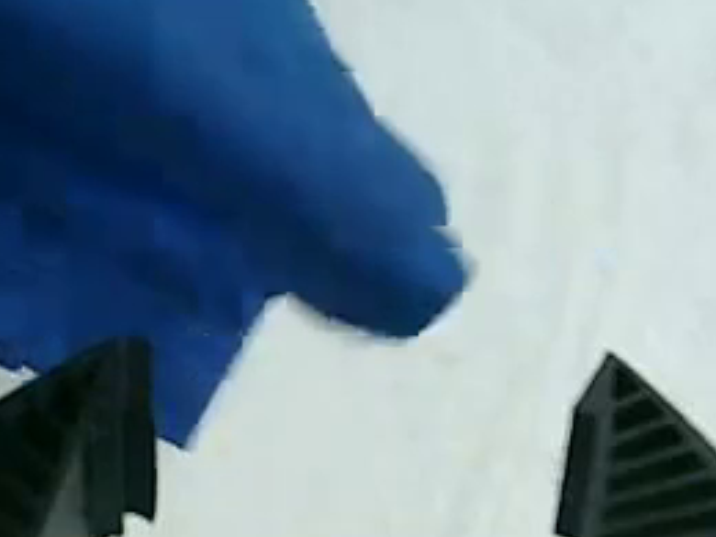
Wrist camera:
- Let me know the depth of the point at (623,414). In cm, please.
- 12.0 cm
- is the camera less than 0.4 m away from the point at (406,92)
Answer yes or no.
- yes
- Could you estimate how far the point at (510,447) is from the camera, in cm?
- 19.2 cm
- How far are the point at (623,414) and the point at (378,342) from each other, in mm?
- 68 mm
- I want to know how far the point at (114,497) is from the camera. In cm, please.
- 12.3 cm
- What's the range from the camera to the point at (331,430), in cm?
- 18.4 cm
